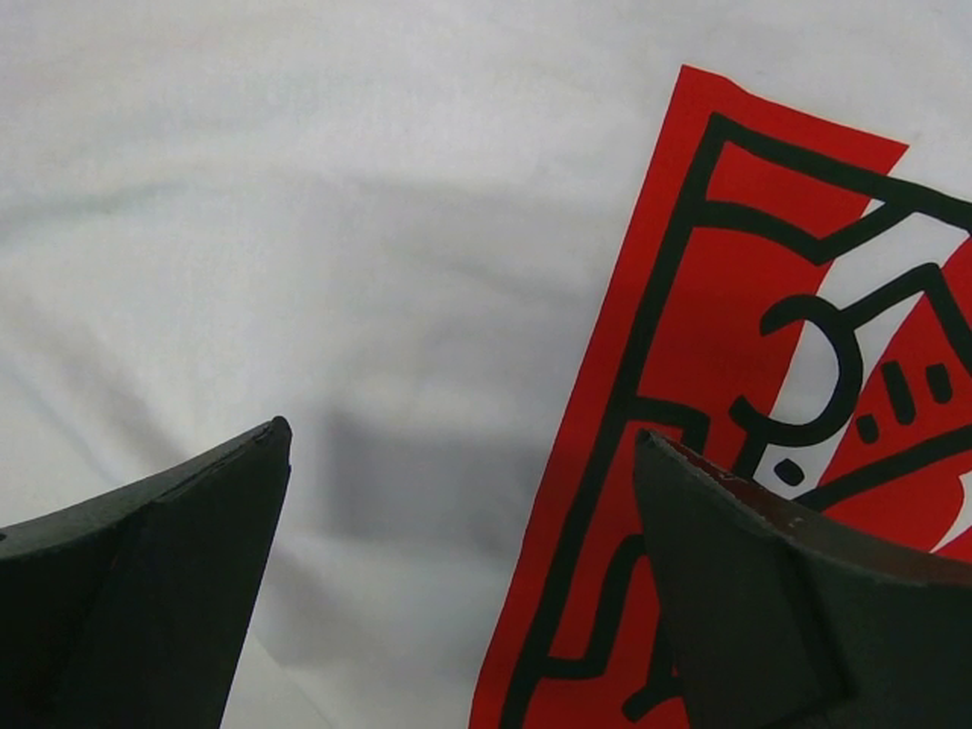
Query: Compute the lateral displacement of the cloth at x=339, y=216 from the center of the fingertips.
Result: 3.6 cm to the left
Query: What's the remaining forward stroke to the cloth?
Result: 5.8 cm
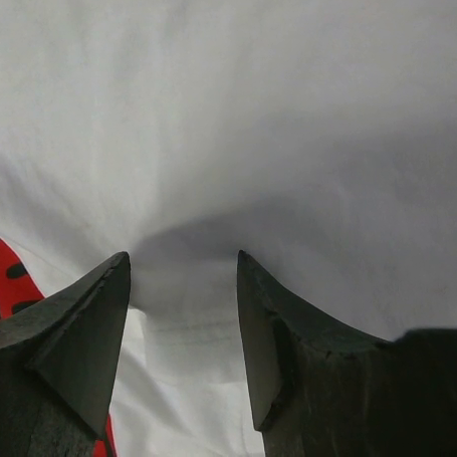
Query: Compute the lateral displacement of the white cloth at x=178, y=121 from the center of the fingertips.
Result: 0.1 cm to the left
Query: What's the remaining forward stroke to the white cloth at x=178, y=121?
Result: 3.0 cm
